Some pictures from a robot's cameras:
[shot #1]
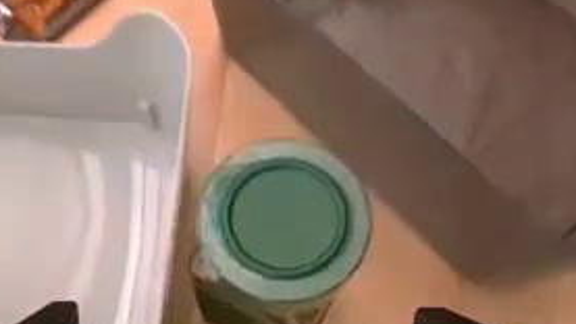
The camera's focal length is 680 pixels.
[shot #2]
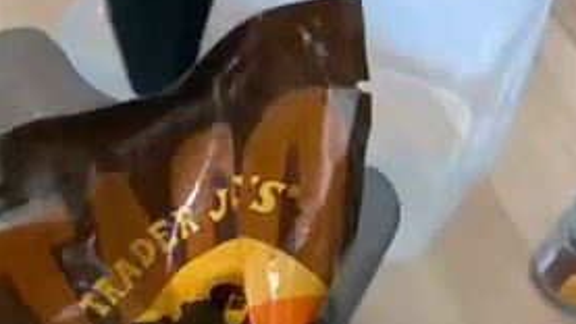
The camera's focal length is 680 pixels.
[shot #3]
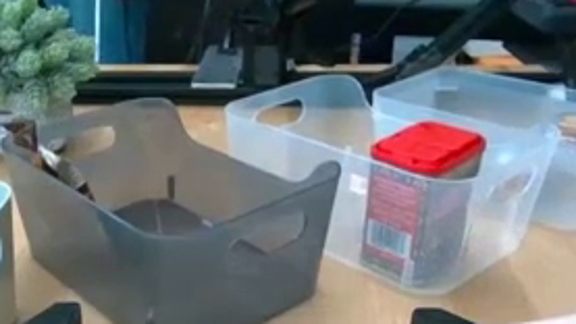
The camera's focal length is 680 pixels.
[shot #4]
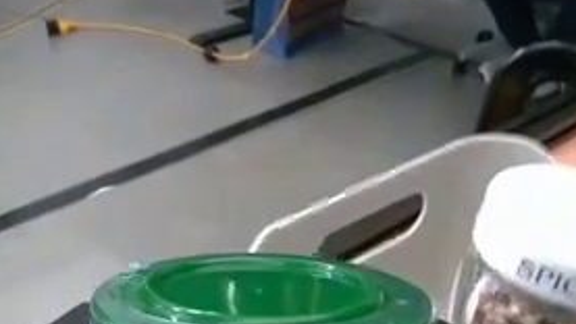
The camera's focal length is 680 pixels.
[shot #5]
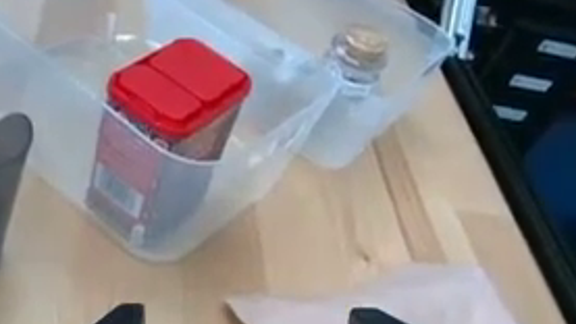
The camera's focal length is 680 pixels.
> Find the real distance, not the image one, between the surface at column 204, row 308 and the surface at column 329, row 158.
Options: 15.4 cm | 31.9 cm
15.4 cm
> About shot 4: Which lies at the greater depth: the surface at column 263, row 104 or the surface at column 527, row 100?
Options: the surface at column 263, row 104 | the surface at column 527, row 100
the surface at column 263, row 104
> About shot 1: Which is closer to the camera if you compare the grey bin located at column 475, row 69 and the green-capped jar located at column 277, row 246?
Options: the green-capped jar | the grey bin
the green-capped jar
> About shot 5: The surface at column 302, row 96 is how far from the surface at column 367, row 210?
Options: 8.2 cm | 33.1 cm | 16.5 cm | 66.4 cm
8.2 cm
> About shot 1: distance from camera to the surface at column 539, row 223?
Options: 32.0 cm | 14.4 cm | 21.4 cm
21.4 cm
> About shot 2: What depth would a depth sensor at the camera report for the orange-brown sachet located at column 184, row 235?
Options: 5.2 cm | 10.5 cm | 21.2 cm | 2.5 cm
10.5 cm
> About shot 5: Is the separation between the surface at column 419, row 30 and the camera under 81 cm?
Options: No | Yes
Yes
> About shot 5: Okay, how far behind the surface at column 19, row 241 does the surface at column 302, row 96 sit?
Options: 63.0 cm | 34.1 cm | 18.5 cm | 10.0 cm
10.0 cm
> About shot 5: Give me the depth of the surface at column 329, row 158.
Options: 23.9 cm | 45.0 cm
45.0 cm
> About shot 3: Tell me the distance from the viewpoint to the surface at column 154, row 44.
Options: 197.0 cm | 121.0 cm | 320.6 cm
121.0 cm
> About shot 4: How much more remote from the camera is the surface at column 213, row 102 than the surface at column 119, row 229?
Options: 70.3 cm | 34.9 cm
70.3 cm
